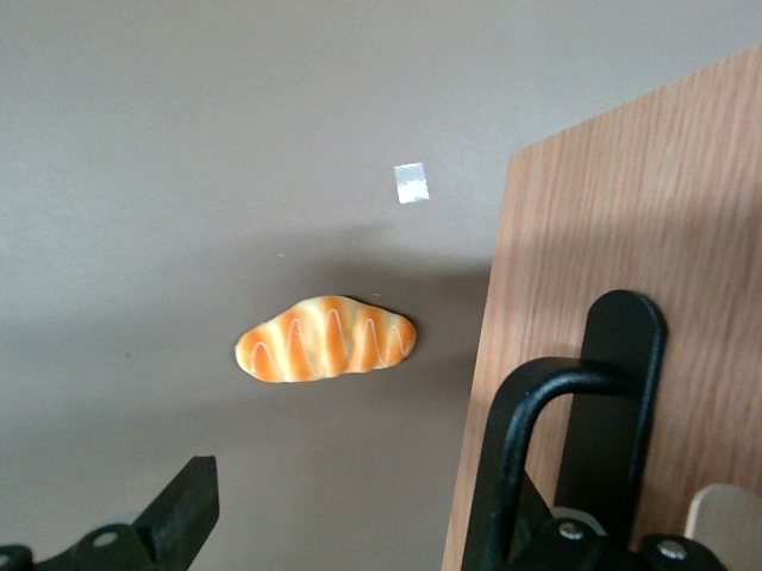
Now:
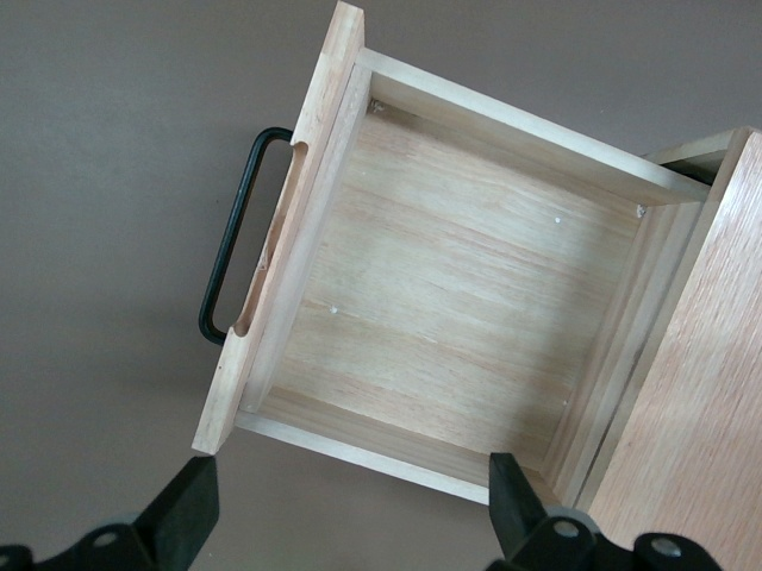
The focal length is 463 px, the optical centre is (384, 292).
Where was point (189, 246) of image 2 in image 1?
[102, 444]
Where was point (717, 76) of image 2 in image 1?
out of view
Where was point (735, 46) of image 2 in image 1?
out of view
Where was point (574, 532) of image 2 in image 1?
on the gripper
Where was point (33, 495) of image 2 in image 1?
out of view
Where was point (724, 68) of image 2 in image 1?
out of view
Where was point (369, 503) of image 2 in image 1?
out of view
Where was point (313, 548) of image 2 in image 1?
out of view
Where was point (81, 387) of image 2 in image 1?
out of view
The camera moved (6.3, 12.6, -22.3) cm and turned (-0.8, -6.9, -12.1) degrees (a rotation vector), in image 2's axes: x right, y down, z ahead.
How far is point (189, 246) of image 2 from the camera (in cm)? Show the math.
In image 1: (102, 444)
Lens distortion: small
Without the rotation = (102, 444) rotated by (0.8, 6.9, 12.1) degrees = (152, 375)
Shift in y = 375 - 246 = 129 px
Pixels from centre = 375 - 292 = 83 px
Depth = (focal length * move down - pixels from centre * move ahead) / shift = (463 * 12.6 - 83 * (-22.3)) / 129 = (5833.8 - (-1850.9)) / 129 = 7684.7 / 129 = 59.6 cm
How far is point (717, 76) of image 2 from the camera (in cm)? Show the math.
In image 1: out of view, so can't triangulate
Depth ~ 60.1 cm
